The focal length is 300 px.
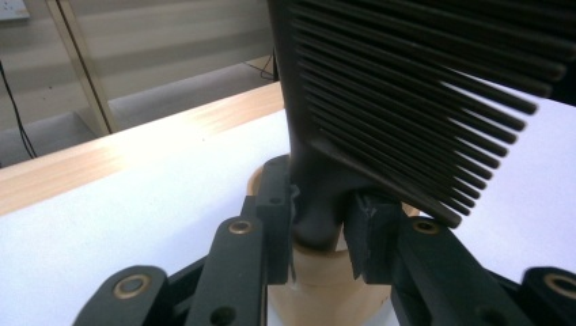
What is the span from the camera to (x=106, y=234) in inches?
7.76

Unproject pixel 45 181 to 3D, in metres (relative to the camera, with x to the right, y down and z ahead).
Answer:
(-0.219, 0.016, 0.264)

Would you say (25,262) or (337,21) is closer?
(337,21)

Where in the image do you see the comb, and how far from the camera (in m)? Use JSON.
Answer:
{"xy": [408, 87], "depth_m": 0.064}

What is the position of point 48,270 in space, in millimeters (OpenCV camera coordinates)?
(-143, 64, 175)

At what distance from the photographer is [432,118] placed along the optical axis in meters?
0.064

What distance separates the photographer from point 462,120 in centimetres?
6.2

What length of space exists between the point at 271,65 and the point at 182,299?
6.702 feet

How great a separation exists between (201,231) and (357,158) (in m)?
0.153

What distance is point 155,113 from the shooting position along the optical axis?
1.519 meters

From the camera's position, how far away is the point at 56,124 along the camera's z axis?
1.455 metres

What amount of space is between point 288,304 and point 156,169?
0.180m

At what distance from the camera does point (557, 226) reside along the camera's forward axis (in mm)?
216

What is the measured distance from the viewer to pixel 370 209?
3.05 inches

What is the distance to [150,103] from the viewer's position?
62.20 inches

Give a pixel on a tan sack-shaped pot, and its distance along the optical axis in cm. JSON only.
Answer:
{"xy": [319, 285], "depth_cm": 11.0}

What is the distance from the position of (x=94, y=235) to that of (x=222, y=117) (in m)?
0.203

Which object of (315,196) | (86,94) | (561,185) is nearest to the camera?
(315,196)

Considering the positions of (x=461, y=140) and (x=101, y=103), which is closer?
(x=461, y=140)
